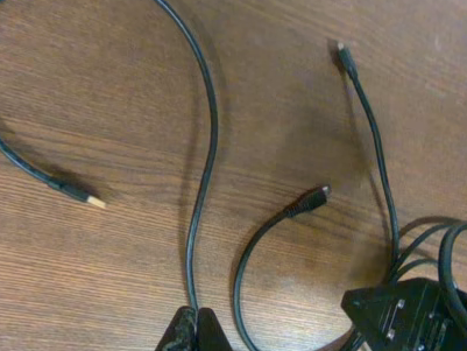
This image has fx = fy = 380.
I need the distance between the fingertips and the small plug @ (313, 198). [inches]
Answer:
Around 10.0 inches
